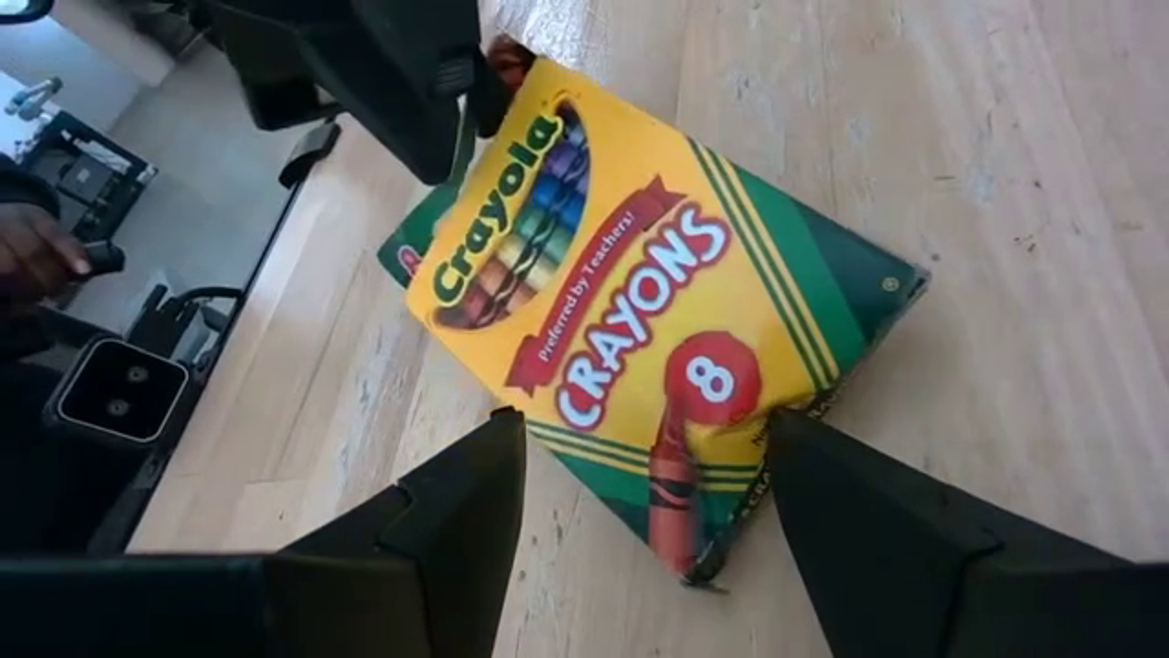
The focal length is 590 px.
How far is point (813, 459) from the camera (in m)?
0.09
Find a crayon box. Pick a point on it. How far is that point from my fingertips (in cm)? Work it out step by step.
Where the fingertips would meet: pixel (643, 432), depth ≈ 10.9 cm
Crayon box: pixel (654, 302), depth ≈ 11.8 cm
Ahead = object depth - fingertip depth = 11.8 - 10.9 = 0.9 cm
Right of the fingertips ≈ 0.3 cm
Down from the fingertips ≈ -2.4 cm
Straight-line distance = sqrt(ahead^2 + right^2 + down^2) = sqrt(0.9^2 + 0.3^2 + (-2.4)^2) = 2.6 cm
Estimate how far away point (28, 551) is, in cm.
45.6
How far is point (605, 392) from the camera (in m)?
0.12
